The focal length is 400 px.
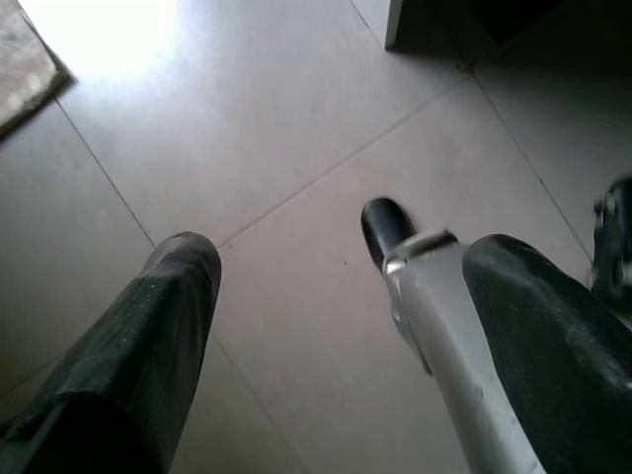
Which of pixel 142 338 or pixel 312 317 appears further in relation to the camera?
pixel 312 317

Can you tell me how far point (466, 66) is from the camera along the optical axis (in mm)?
591

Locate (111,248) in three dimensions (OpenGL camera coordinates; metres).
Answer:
(-0.366, -0.022, -0.700)

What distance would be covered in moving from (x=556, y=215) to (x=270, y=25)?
52.8cm

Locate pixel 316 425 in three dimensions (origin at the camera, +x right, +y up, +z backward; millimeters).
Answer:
(-6, -328, -693)

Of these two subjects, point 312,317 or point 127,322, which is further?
point 312,317

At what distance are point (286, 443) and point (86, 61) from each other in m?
0.74

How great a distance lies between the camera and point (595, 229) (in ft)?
1.92

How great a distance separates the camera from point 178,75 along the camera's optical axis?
0.65m

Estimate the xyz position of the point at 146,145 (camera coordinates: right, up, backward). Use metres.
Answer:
(-0.289, 0.151, -0.666)

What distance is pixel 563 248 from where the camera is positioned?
0.61 metres

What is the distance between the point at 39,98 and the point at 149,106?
0.640 ft

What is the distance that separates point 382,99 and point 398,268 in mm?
348

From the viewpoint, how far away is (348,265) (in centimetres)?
65.2

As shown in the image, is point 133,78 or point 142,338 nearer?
point 142,338

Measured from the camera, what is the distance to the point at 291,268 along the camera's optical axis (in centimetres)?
66.4

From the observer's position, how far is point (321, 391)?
2.240ft

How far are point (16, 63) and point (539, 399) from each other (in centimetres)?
87.2

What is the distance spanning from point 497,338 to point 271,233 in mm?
587

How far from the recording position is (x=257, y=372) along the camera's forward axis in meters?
0.69

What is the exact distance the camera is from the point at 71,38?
65.9 cm
